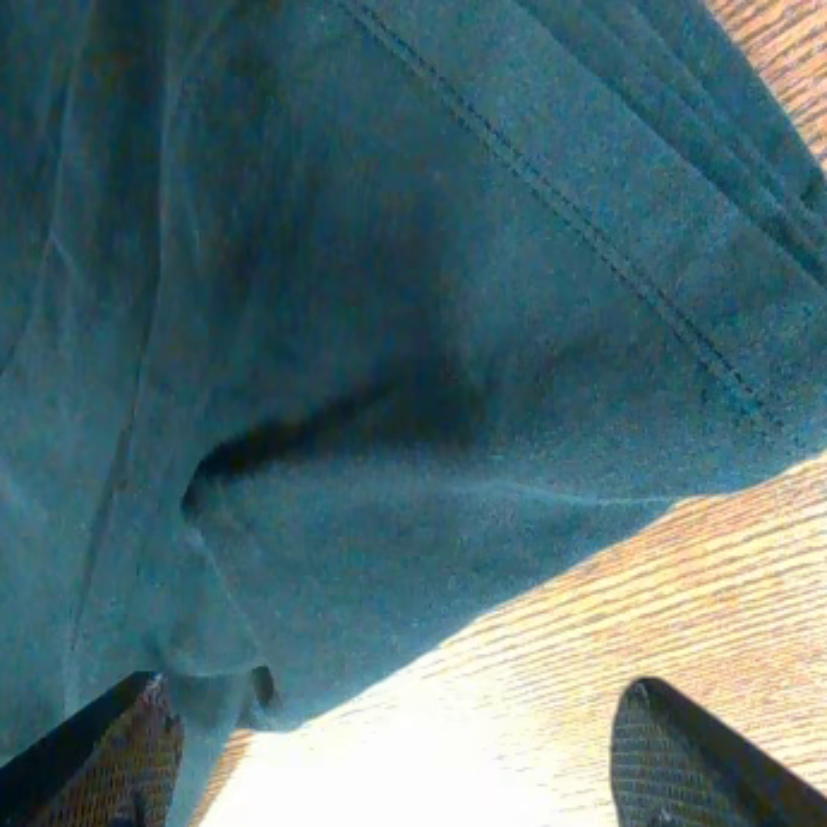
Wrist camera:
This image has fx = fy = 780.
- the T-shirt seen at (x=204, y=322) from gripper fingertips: 14 cm
